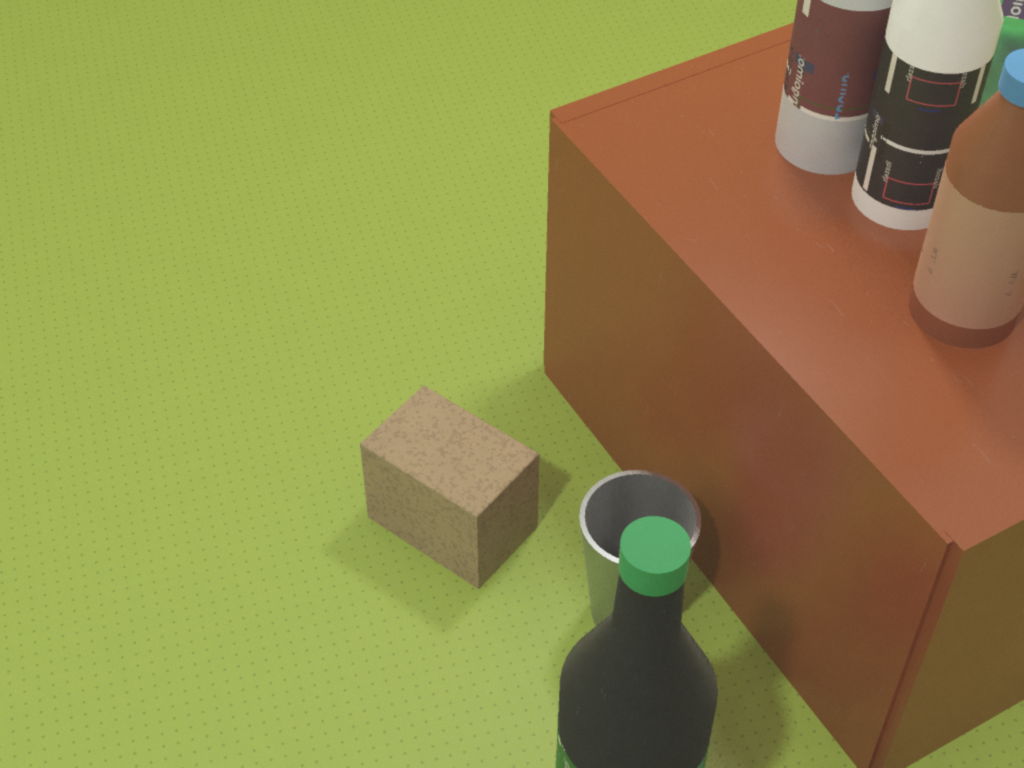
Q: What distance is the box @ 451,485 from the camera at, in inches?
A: 37.9 in or so.
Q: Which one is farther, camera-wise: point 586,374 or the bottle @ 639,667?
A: Point 586,374 is more distant.
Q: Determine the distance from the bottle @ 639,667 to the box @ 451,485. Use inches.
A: Approximately 11.3 in.
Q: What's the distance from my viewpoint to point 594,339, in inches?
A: Roughly 40.5 in from the viewpoint.
